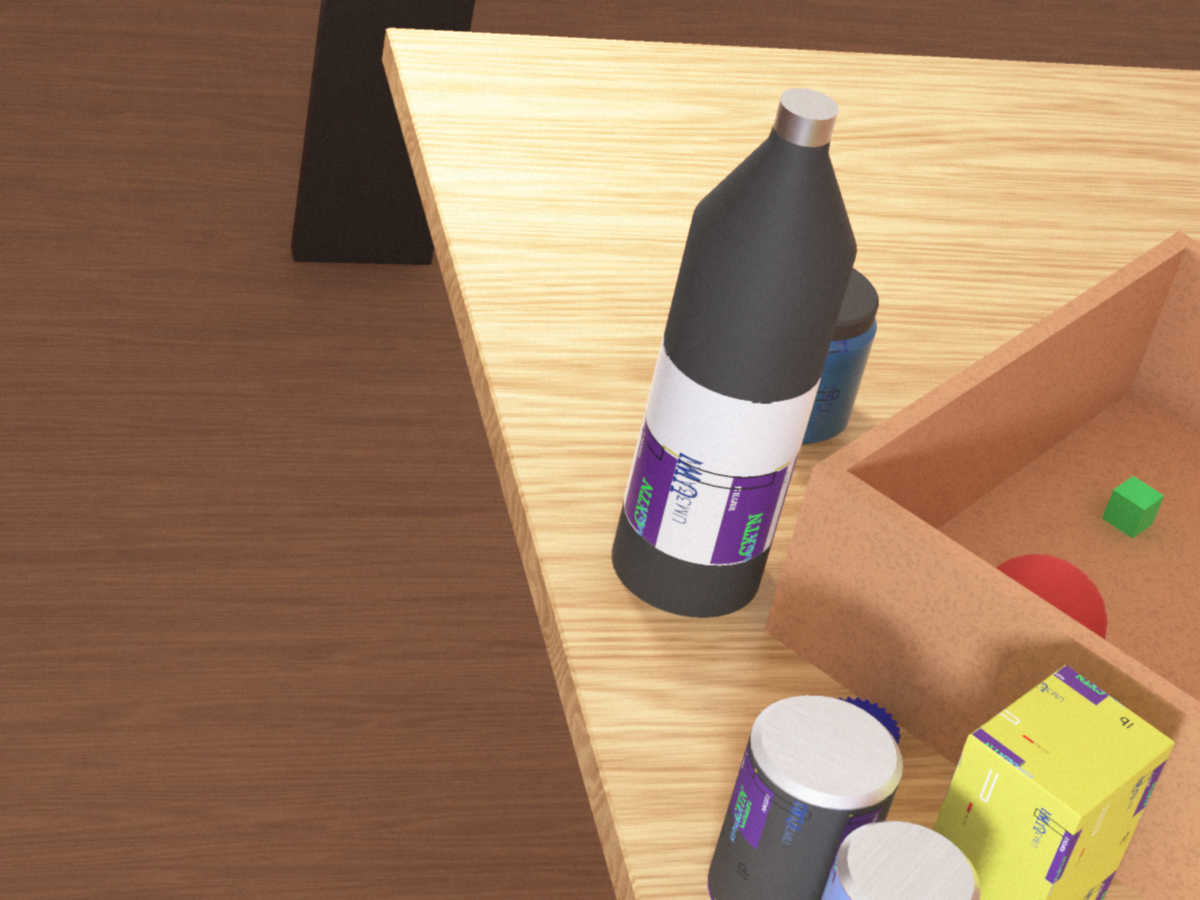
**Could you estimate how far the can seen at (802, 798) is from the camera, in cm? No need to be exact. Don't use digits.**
one hundred fifteen centimetres

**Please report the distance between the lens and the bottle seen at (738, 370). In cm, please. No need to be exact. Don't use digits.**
one hundred twenty-nine centimetres

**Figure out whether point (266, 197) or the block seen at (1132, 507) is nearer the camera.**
the block seen at (1132, 507)

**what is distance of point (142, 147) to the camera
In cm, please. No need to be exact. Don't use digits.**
three hundred forty-one centimetres

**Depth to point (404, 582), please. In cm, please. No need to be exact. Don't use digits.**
two hundred eighty-one centimetres

